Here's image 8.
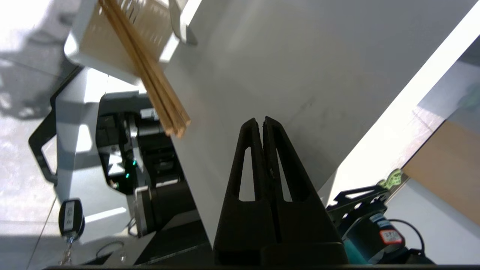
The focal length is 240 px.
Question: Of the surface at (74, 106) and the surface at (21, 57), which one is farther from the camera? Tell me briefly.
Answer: The surface at (21, 57) is the more distant one.

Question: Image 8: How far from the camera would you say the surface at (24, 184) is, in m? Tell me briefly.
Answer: I'd estimate 0.913 m.

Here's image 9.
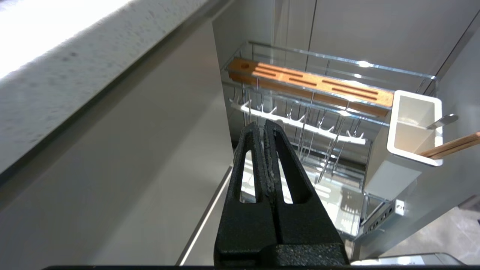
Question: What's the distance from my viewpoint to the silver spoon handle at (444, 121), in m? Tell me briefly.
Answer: I'd estimate 0.389 m.

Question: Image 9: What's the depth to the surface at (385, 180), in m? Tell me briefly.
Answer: It's roughly 0.461 m from the lens.

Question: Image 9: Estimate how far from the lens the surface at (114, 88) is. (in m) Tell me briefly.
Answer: Maybe 0.215 m.

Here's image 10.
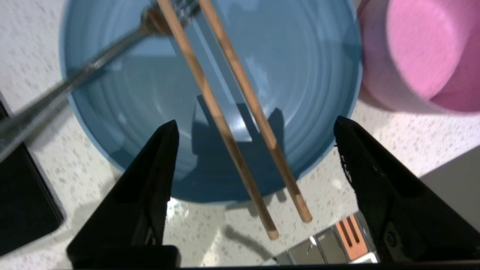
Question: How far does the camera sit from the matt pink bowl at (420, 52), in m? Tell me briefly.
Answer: It's roughly 0.198 m from the lens.

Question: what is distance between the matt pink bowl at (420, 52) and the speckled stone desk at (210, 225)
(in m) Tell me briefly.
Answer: Best guess: 0.224 m.

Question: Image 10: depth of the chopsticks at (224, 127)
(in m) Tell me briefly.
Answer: That's 0.160 m.

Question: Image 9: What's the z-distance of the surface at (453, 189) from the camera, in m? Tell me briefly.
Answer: 0.375 m or so.

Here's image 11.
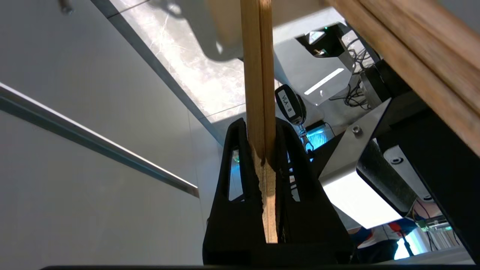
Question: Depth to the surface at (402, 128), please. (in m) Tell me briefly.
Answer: Around 0.236 m.

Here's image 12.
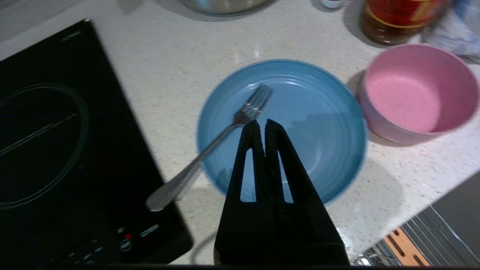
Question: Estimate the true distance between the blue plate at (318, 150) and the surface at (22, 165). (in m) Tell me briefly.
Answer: Just about 0.396 m.

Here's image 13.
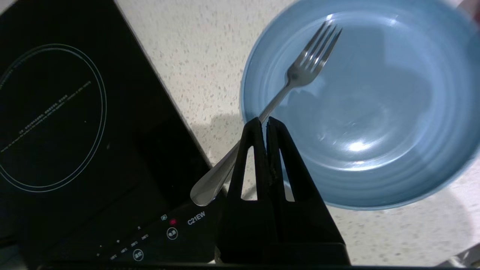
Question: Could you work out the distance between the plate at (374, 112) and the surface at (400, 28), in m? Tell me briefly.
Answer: Best guess: 0.078 m.

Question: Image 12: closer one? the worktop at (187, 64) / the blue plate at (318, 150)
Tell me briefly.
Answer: The blue plate is in front.

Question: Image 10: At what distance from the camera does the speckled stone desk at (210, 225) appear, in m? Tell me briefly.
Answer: Roughly 0.199 m.

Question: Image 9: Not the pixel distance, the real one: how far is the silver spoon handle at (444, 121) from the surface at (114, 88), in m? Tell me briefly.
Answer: ~0.477 m

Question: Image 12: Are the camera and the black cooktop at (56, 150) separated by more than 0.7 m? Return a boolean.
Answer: False

